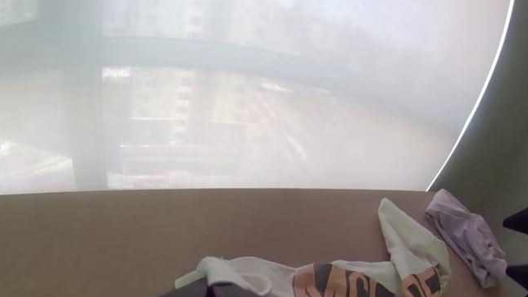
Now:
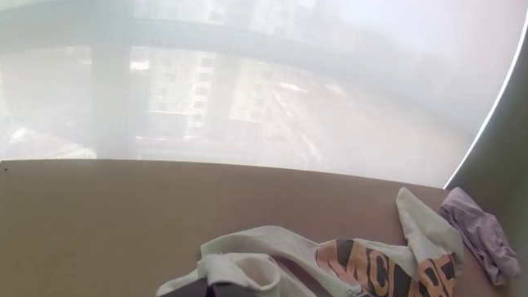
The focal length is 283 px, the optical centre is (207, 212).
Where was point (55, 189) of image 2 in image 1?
[30, 226]
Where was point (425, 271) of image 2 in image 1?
[408, 287]
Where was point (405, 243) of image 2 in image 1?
[387, 257]
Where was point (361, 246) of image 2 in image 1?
[339, 269]
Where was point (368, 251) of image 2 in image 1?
[347, 273]
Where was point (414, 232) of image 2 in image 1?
[397, 246]
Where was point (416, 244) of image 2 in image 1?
[399, 258]
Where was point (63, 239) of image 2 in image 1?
[41, 280]
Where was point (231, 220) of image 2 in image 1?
[206, 250]
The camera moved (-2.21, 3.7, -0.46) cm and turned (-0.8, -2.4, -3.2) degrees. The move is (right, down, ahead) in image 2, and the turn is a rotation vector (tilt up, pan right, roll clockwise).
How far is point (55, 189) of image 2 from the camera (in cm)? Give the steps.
Match in image 1: (30, 226)
Lens distortion: too large to triangulate
Depth by eye ≈ 38.9 cm
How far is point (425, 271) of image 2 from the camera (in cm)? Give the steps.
Match in image 1: (408, 287)
Lens distortion: too large to triangulate
Depth by eye ≈ 33.8 cm
